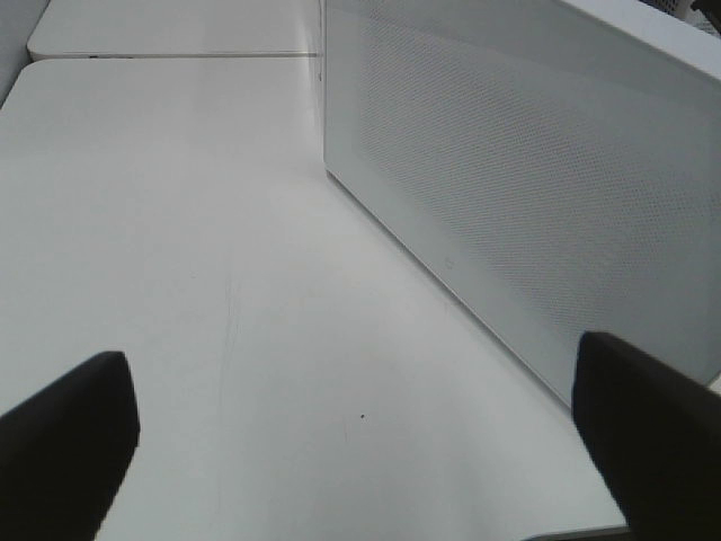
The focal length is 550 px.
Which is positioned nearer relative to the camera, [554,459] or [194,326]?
[554,459]

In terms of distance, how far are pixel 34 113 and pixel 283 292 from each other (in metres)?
0.367

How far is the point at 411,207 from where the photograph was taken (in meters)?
0.448

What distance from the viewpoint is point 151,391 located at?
39.3 cm

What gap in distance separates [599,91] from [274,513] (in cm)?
29.9

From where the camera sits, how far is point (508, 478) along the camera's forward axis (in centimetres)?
36.3

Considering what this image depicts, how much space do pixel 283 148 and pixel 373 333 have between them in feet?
0.795

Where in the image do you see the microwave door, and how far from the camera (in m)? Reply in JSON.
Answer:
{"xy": [530, 168], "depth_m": 0.323}

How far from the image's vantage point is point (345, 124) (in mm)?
480

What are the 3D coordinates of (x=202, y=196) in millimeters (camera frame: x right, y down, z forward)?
(-148, -47, 527)

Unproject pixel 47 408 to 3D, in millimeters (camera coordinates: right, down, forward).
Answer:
(-51, 27, 93)

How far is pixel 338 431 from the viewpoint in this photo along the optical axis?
1.245ft

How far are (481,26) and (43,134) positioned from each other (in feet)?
1.564

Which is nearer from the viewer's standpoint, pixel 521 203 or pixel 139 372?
pixel 521 203

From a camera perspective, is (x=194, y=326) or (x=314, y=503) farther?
(x=194, y=326)

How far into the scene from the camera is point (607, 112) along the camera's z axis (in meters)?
0.266

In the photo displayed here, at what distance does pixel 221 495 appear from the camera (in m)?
0.349

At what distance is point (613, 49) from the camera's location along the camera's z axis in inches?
9.84
